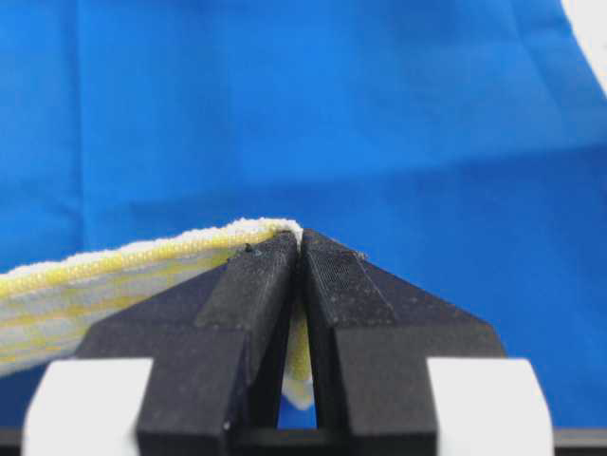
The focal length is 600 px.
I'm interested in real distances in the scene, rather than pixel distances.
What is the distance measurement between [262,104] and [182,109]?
0.04 m

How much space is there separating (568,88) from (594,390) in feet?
0.57

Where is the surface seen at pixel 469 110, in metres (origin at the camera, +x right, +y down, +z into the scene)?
(0.100, -0.064, 0.341)

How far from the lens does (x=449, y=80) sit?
35.0 centimetres

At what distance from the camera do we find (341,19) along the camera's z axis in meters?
0.37

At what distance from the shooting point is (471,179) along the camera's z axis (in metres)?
0.32

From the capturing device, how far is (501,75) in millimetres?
354

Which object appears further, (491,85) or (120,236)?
(491,85)

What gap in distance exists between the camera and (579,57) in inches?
14.26

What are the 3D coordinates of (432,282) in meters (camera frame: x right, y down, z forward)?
(0.068, 0.028, 0.293)

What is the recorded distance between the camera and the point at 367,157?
0.32 metres

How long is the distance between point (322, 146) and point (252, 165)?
40mm

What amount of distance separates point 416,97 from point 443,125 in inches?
0.91

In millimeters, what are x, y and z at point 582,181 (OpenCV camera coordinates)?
(156, -23, 324)

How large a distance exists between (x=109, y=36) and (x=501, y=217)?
241mm

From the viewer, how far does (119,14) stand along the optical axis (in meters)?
0.36

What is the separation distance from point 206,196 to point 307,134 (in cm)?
6.6

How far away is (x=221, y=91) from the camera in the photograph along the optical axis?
1.103 feet

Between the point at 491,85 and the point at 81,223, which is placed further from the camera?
the point at 491,85

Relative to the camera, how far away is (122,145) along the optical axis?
1.036 ft
